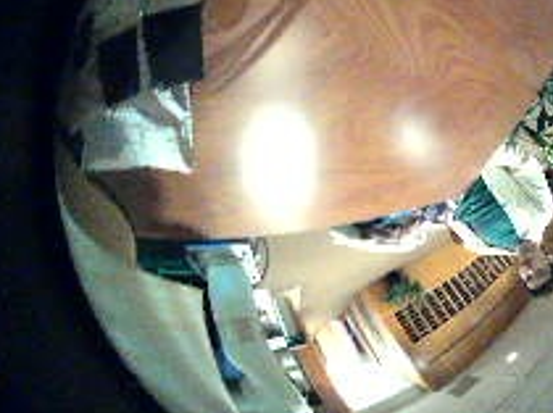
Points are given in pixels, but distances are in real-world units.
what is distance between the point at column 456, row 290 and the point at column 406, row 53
approximately 560 centimeters
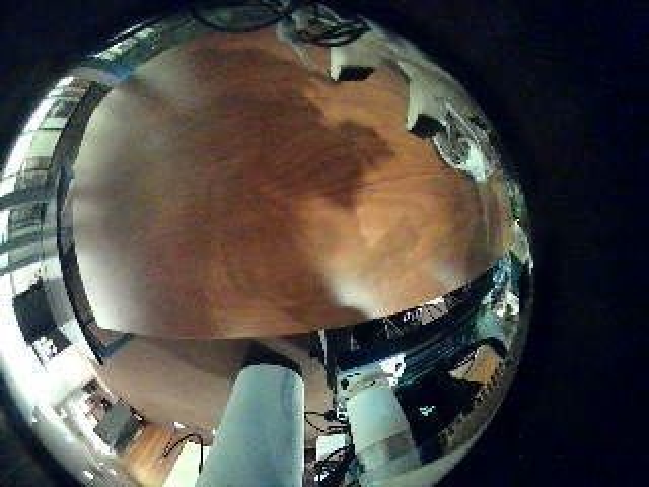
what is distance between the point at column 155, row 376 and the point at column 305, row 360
approximately 171 centimeters
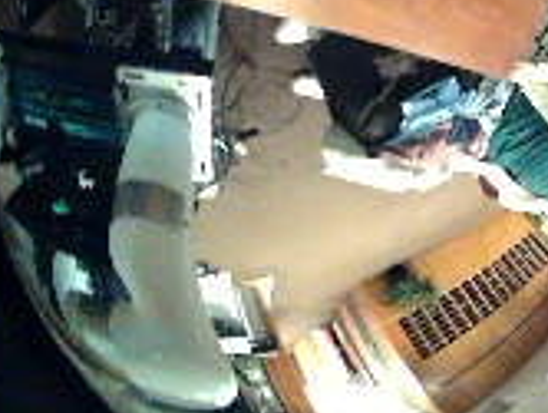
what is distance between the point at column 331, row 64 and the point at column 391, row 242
approximately 320 centimeters
